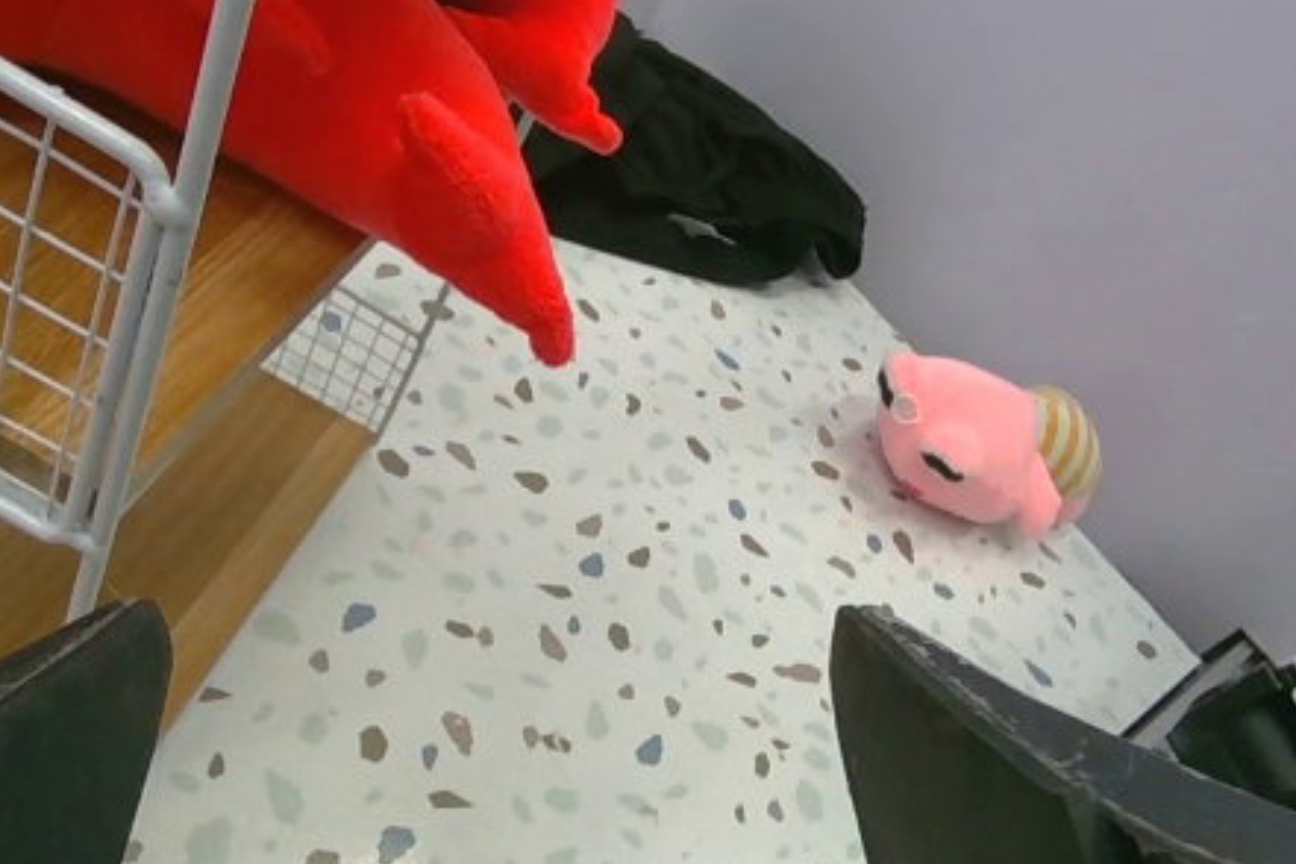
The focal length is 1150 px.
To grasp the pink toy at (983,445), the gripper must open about 8.9 cm.
